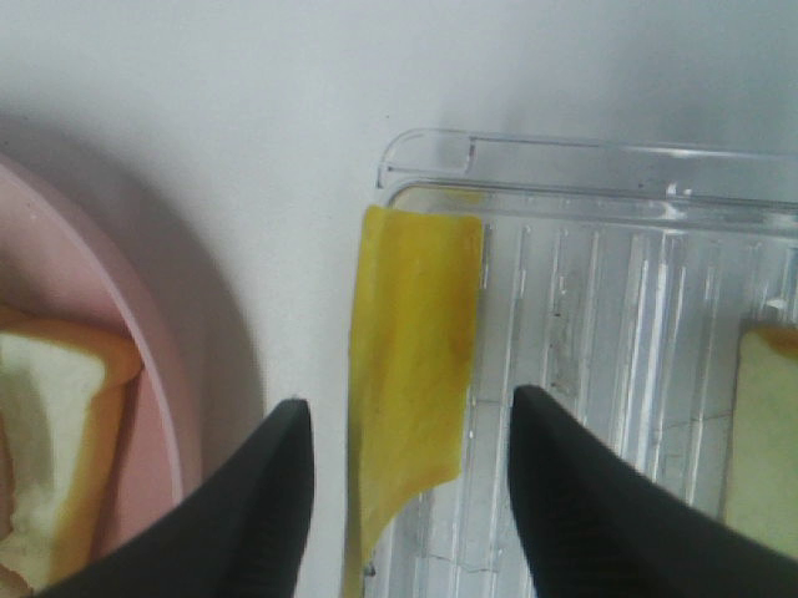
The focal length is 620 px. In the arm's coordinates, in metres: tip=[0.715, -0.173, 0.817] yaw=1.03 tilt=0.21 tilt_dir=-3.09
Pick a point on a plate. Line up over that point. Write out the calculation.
Plate: at (62, 270)
Spot straight below the gripper: (410, 385)
Gap right in the picture ≈ -0.109 m
Gap up in the picture ≈ 0.017 m
Picture right, in the arm's axes = (cos(yaw), sin(yaw)) = (cos(1.03), sin(1.03)) = (0.515, 0.857)
Picture up, in the arm's axes = (-sin(yaw), cos(yaw)) = (-0.857, 0.515)
Move = gap right × picture right + gap up × picture up = -0.109 × (0.515, 0.857) + 0.017 × (-0.857, 0.515) = (-0.071, -0.085) m
Goal = tip + move = (0.715, -0.173) + (-0.071, -0.085) = (0.644, -0.258) m
Distance to move = √((-0.071)² + (-0.085)²) = 0.111 m
Lined up before the move (within 0.02 m)? 0.111 ≥ 0.02, so no
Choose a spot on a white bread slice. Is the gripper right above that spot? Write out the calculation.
White bread slice: at (65, 373)
Spot straight below the gripper: (410, 385)
Gap right in the picture ≈ -0.100 m
Gap up in the picture ≈ -0.009 m
Picture right, in the arm's axes = (cos(yaw), sin(yaw)) = (cos(1.03), sin(1.03)) = (0.515, 0.857)
Picture up, in the arm's axes = (-sin(yaw), cos(yaw)) = (-0.857, 0.515)
Move = gap right × picture right + gap up × picture up = -0.100 × (0.515, 0.857) + (-0.009) × (-0.857, 0.515) = (-0.044, -0.090) m
Goal = tip + move = (0.715, -0.173) + (-0.044, -0.090) = (0.671, -0.263) m
Distance to move = √((-0.044)² + (-0.090)²) = 0.100 m
Lined up (within 0.02 m)? 0.100 ≥ 0.02, so no
